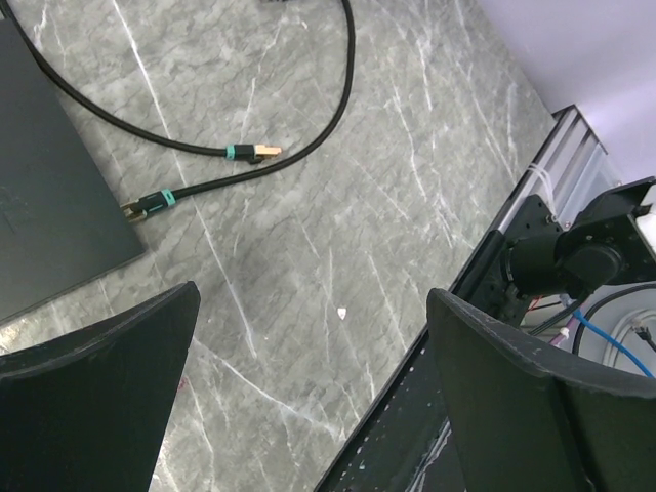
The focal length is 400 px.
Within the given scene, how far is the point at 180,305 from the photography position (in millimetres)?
134

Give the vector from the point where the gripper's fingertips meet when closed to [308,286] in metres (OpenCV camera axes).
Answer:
(-0.009, 0.013, 0.177)

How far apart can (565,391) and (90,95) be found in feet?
1.035

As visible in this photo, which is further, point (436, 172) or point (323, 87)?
point (436, 172)

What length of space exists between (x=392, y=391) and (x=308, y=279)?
0.124 metres

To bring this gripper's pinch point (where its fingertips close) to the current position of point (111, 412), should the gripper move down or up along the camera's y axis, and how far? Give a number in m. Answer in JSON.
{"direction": "down", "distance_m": 0.020}

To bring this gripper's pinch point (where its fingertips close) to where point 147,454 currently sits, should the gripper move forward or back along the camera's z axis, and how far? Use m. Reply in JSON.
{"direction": "back", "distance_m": 0.039}

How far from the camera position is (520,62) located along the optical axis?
22.41 inches

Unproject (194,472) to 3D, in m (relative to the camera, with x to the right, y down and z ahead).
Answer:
(-0.088, 0.149, 0.264)

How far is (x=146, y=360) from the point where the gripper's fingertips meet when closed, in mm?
61

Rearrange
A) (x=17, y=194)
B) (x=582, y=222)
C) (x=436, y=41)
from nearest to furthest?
(x=17, y=194), (x=582, y=222), (x=436, y=41)

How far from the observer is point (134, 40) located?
0.958 ft

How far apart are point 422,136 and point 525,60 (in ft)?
0.916

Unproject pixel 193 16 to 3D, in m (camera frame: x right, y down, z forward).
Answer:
(-0.106, -0.185, 0.317)

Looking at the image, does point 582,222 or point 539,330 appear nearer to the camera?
point 582,222

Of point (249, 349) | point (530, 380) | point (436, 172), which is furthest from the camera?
point (436, 172)

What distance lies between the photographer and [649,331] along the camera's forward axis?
538 mm

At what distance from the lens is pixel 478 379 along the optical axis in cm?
9.9

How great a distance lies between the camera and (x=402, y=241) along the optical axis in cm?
38.0

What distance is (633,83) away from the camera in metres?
0.508

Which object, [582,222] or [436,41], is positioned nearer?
[582,222]

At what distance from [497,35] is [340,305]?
0.426 m

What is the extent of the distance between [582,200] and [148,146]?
534 millimetres

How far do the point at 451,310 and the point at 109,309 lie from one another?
0.224 meters

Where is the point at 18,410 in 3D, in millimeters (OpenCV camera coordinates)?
(-50, 26, 64)

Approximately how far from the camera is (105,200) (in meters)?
0.243

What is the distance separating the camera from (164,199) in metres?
0.268
